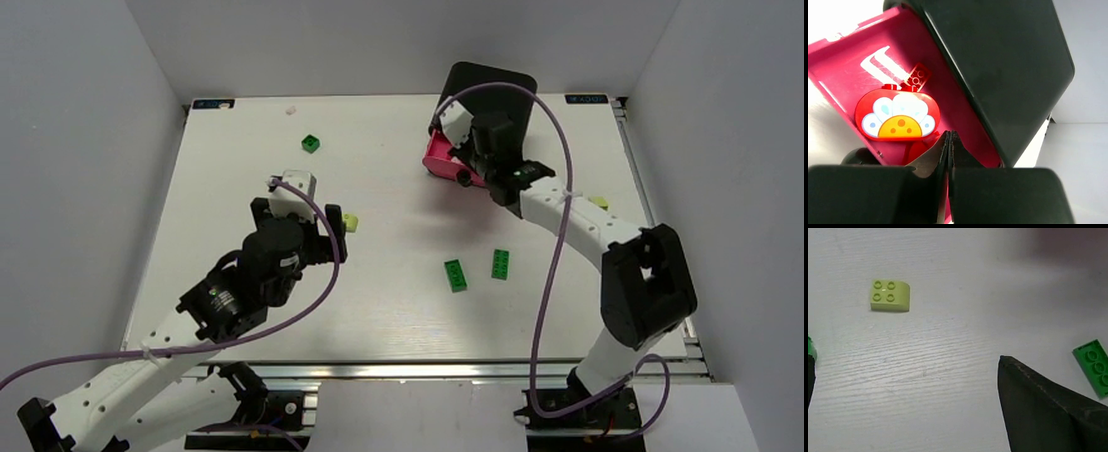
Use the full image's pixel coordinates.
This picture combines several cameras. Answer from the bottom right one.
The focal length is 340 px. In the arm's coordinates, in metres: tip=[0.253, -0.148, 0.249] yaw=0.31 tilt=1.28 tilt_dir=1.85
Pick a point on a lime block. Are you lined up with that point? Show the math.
Lime block: pixel (889, 296)
Going straight down, the gripper lands at: (888, 422)
Offset right in the picture ≈ -0.004 m
Offset up in the picture ≈ 0.144 m
Picture right, in the arm's axes = (cos(yaw), sin(yaw)) = (cos(0.31), sin(0.31)) = (0.952, 0.305)
Picture up, in the arm's axes = (-sin(yaw), cos(yaw)) = (-0.305, 0.952)
Move = offset right × picture right + offset up × picture up = -0.004 × (0.952, 0.305) + 0.144 × (-0.305, 0.952) = (-0.048, 0.136) m
Target = tip + move = (0.253, -0.148) + (-0.048, 0.136) = (0.205, -0.012) m
Length of the move = √((-0.048)² + 0.136²) = 0.144 m
Lined up (within 0.02 m)? 0.144 ≥ 0.02, so no
